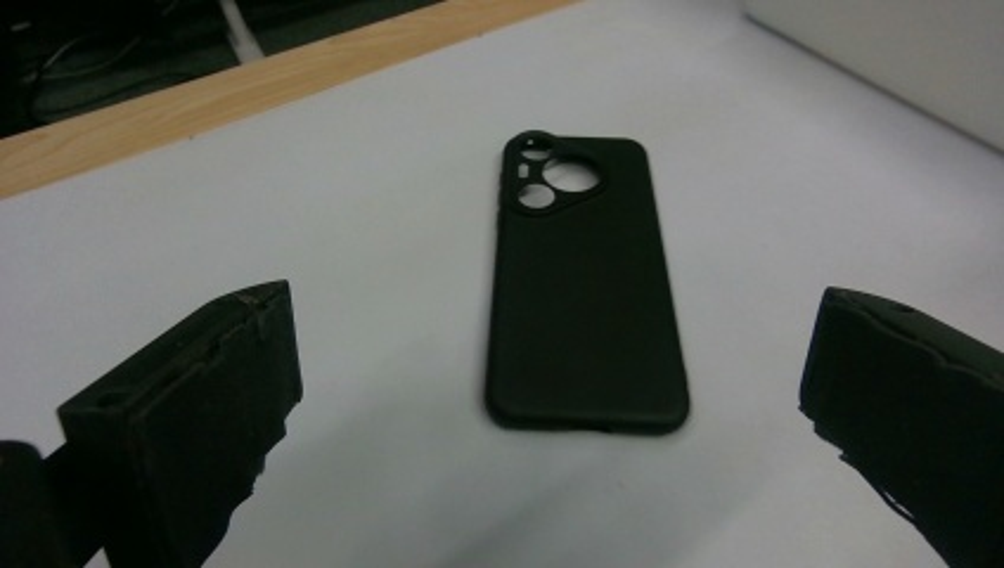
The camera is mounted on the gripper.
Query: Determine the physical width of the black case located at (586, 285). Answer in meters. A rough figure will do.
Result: 0.08m.
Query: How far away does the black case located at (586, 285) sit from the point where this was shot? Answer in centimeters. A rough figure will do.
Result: 22cm.
